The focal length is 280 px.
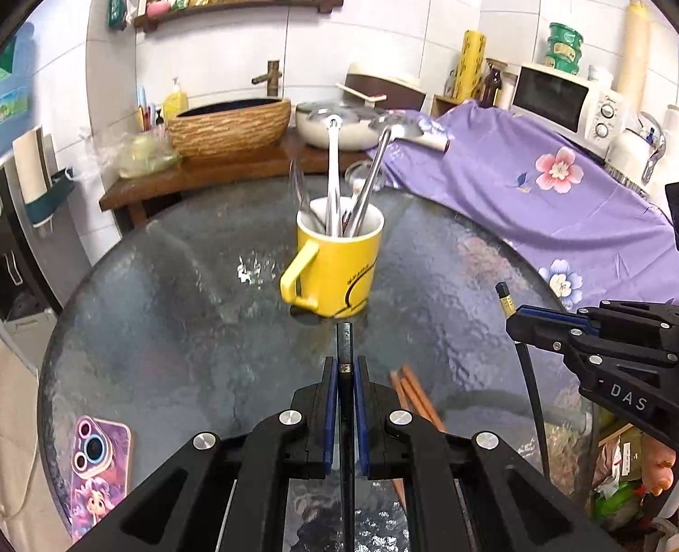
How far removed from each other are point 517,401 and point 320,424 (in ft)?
0.872

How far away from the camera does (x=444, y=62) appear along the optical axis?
0.963 m

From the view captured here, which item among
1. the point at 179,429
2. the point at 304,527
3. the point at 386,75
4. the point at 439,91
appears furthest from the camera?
the point at 439,91

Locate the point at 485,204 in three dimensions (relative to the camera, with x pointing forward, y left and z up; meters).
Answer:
(0.674, -0.397, 0.200)

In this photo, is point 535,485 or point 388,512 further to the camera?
point 388,512

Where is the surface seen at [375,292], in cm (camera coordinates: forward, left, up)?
(34.3, -4.4, -2.0)

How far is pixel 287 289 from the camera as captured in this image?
24.2 centimetres

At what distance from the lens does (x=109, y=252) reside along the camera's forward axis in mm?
370

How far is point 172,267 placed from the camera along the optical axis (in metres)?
0.352

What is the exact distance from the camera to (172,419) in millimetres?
198

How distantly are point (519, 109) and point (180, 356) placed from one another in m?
1.227

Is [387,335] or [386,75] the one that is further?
[386,75]

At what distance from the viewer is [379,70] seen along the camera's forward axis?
2.563 feet

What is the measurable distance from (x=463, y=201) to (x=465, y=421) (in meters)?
0.642

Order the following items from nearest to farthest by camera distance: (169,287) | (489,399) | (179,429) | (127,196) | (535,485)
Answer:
(535,485) → (179,429) → (489,399) → (169,287) → (127,196)

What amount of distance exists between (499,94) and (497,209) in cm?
60.2

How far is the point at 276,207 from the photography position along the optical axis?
492mm

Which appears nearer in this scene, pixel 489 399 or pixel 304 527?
pixel 304 527

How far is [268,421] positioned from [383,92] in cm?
101.7

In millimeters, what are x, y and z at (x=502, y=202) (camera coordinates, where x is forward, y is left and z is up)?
(654, -443, 206)

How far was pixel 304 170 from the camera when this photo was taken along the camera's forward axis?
70.8 centimetres

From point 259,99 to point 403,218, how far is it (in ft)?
2.457

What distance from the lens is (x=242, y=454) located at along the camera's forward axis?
66 mm
